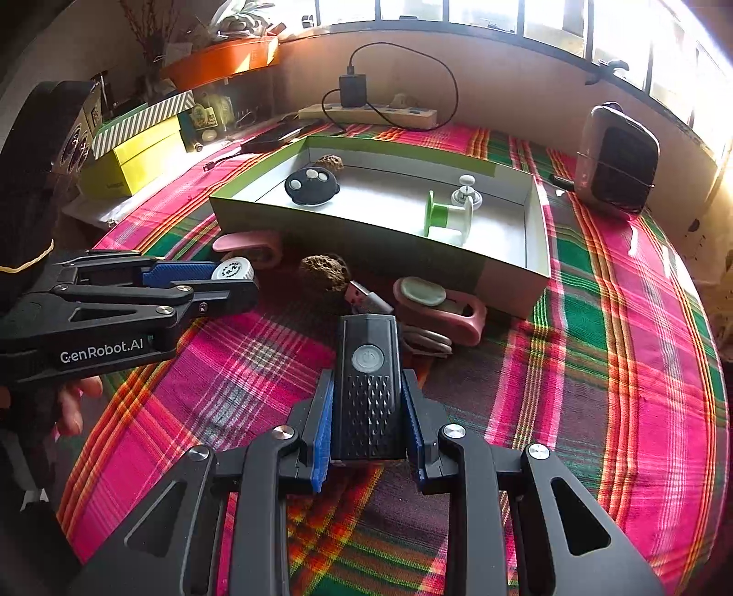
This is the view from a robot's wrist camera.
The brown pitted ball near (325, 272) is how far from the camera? 5.7 inches
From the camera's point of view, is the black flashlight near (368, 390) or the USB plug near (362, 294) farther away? the USB plug
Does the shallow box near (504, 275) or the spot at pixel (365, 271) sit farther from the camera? the spot at pixel (365, 271)
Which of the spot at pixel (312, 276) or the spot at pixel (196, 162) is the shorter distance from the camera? the spot at pixel (312, 276)
